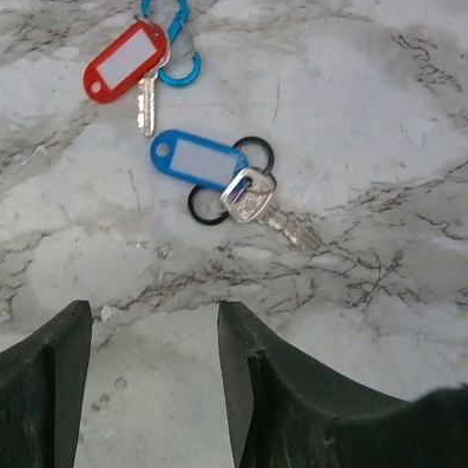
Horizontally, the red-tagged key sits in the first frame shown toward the left.
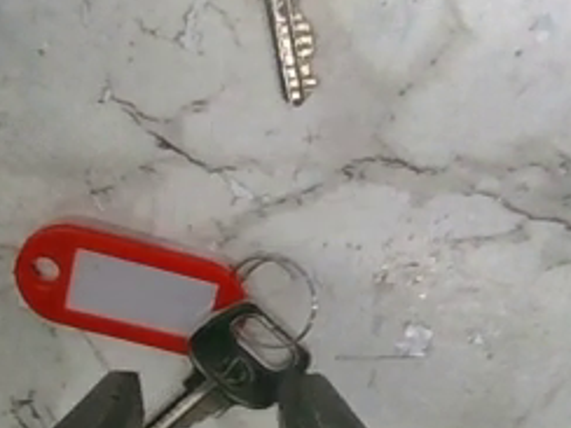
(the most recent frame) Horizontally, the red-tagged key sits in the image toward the left.
